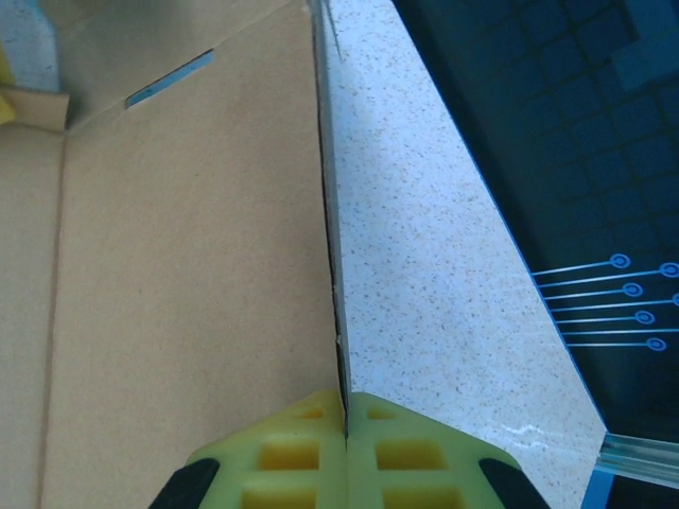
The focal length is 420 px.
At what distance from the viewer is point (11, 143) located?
0.678 ft

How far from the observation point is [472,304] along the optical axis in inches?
16.09

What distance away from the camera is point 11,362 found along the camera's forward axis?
0.188 meters

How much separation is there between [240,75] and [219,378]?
11.6cm

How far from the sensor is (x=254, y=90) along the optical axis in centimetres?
15.9

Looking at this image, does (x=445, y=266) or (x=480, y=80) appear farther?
(x=480, y=80)

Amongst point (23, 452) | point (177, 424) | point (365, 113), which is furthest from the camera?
point (365, 113)

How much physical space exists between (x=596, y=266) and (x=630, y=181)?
0.103 m

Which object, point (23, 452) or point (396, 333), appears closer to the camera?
point (23, 452)

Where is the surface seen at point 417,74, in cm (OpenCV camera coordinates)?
(7.7, -18.5, 41.5)

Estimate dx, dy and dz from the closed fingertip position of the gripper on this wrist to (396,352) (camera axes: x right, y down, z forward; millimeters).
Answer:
(44, 42, 246)

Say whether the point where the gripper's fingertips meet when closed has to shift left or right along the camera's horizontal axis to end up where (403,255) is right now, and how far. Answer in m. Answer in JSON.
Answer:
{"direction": "right", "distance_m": 0.053}

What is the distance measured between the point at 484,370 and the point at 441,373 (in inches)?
2.42

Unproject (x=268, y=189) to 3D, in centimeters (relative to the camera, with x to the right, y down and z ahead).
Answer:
(-2.5, -2.4, 14.6)

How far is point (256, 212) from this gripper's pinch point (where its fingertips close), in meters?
0.081

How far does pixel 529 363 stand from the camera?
1.482 ft

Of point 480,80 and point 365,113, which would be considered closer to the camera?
point 365,113

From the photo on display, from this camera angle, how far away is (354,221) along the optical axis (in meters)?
0.335

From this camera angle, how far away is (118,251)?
186 millimetres

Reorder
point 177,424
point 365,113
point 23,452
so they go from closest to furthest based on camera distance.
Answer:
point 177,424, point 23,452, point 365,113

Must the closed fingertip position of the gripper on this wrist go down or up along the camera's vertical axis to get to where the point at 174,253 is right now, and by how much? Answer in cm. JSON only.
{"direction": "up", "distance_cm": 3.7}

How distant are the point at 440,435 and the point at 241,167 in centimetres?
12.0

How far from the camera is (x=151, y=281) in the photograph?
17.2 cm

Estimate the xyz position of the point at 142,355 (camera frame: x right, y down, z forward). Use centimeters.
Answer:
(-8.1, 3.9, 16.8)

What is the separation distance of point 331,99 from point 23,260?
0.243 m

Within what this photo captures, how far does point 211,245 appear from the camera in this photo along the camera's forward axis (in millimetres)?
157

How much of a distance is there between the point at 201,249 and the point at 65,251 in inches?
3.78
